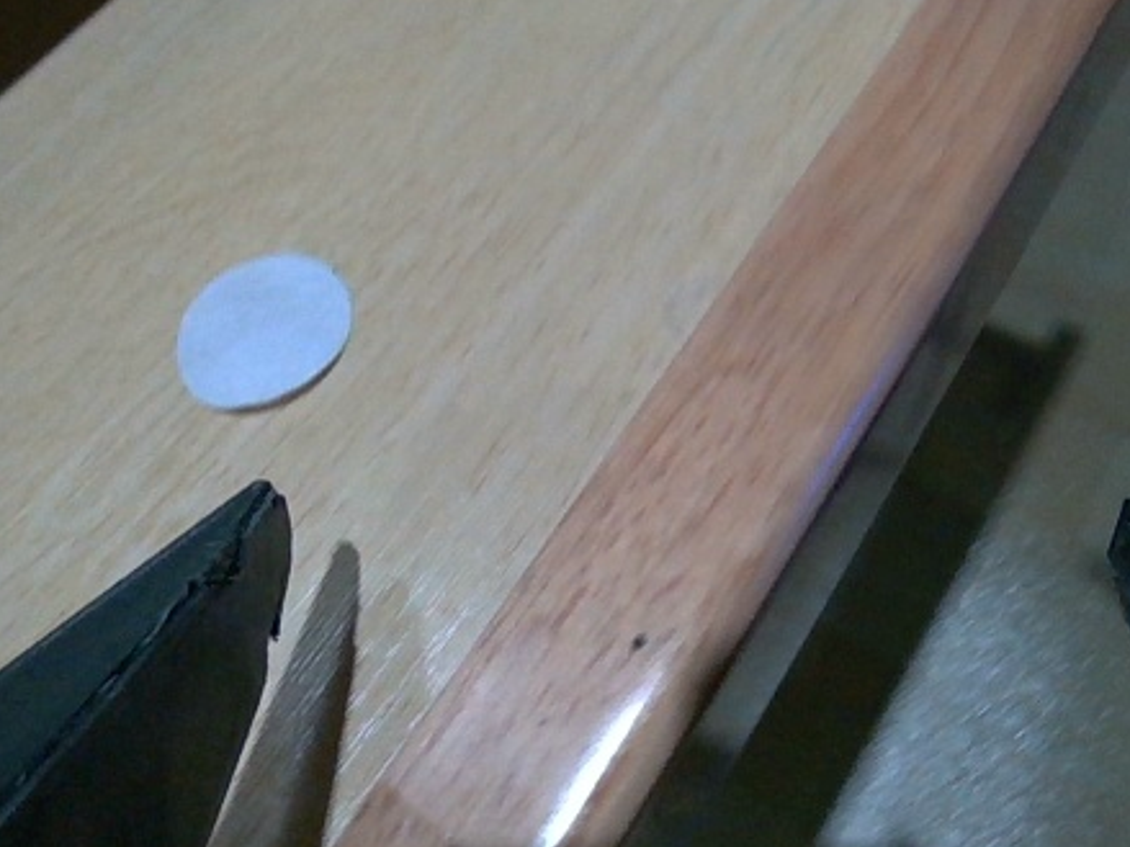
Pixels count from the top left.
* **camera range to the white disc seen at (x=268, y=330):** 14 cm
